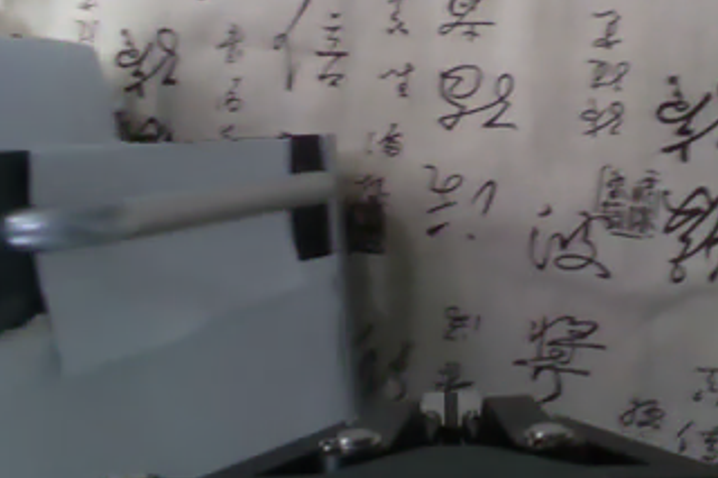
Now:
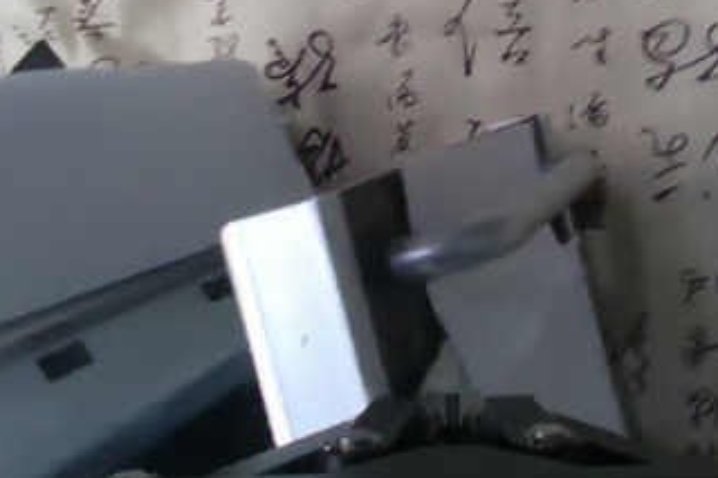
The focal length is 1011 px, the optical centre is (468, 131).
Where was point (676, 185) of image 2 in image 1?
[445, 222]
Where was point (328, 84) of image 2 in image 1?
[169, 79]
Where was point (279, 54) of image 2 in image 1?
[129, 45]
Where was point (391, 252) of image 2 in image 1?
out of view
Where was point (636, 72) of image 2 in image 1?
[431, 110]
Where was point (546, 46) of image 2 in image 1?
[357, 72]
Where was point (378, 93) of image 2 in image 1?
[209, 94]
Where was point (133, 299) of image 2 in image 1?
out of view
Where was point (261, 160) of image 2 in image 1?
[69, 137]
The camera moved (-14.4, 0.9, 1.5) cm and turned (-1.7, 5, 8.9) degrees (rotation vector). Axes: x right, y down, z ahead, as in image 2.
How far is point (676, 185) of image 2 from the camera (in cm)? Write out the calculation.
Match in image 1: (445, 222)
Lens distortion: small
With the camera's turn undone = (445, 222) rotated by (1.7, -5, -8.9) degrees = (369, 202)
Parallax in x = 369 - 676 = -307 px
Pixels from centre = 369 - 468 = -99 px
Depth = (focal length · move right - pixels from centre · move ahead) / parallax = (1011 · (-14.4) - (-99) · 1.5) / (-307) = (-14558.4 - (-148.5)) / (-307) = -14409.9 / (-307) = 46.9 cm
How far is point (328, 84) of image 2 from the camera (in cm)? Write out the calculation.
Match in image 1: (169, 79)
Lens distortion: small
With the camera's turn undone = (169, 79) rotated by (1.7, -5, -8.9) degrees = (63, 102)
Parallax in x = 63 - 328 = -265 px
Pixels from centre = 63 - 468 = -405 px
Depth = (focal length · move right - pixels from centre · move ahead) / parallax = (1011 · (-14.4) - (-405) · 1.5) / (-265) = (-14558.4 - (-607.5)) / (-265) = -13950.9 / (-265) = 52.6 cm
